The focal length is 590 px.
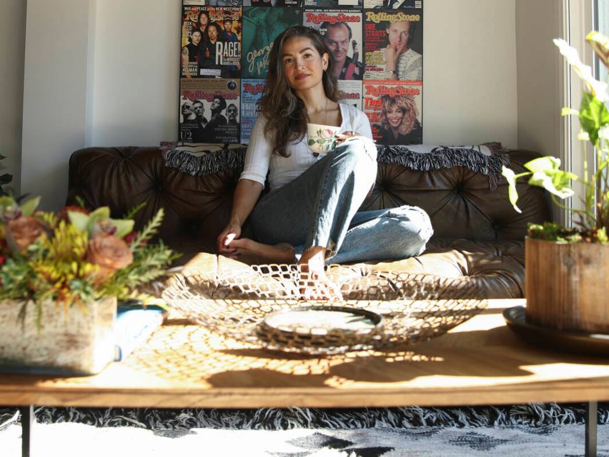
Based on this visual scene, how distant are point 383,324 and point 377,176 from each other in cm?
146

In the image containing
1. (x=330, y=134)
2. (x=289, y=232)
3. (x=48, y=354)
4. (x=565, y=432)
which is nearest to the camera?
(x=48, y=354)

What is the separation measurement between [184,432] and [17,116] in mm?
1797

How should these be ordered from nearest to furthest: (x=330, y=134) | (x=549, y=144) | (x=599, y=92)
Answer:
(x=599, y=92) → (x=330, y=134) → (x=549, y=144)

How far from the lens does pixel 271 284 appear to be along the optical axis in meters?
1.06

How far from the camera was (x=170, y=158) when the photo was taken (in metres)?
2.12

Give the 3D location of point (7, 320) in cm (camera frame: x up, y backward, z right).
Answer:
(-9, -59, -29)

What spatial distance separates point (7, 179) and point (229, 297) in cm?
159

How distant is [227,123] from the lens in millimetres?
2484

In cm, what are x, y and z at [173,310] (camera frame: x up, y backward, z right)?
(-13, -97, -21)

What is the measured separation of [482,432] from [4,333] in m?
0.93

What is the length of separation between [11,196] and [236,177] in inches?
60.4

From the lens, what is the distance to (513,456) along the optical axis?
42.1 inches

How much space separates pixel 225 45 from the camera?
2473 mm

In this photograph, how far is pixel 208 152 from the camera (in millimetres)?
2168

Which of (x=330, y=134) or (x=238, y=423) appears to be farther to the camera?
(x=330, y=134)

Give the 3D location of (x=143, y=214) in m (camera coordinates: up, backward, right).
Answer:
(0.05, -2.08, -0.57)

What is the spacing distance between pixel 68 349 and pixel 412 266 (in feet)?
3.75

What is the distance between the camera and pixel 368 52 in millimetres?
2493

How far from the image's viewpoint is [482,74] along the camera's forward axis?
2.55m

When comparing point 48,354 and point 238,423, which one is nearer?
point 48,354

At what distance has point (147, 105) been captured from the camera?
250 centimetres
